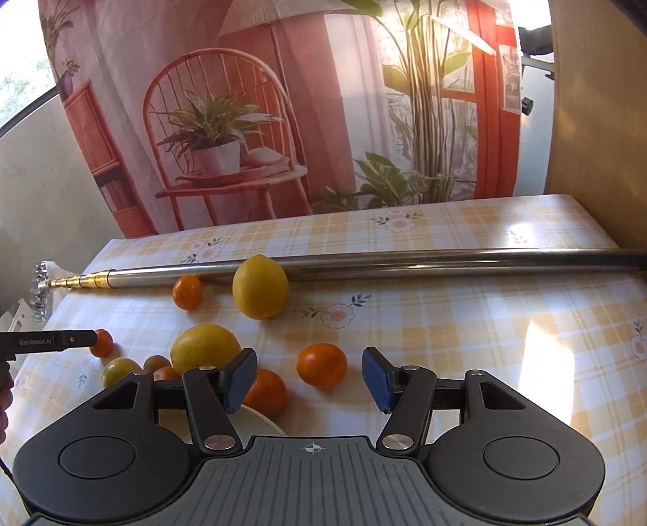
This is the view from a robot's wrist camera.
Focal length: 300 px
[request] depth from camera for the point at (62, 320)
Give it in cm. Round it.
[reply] 38 centimeters
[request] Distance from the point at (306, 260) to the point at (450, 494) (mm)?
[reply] 279 millimeters
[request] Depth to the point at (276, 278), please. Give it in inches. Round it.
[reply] 11 inches
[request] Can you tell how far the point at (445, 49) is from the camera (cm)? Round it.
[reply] 40 centimeters
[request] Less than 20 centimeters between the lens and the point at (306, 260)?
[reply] Nope
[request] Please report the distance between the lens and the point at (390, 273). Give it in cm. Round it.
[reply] 29 centimeters
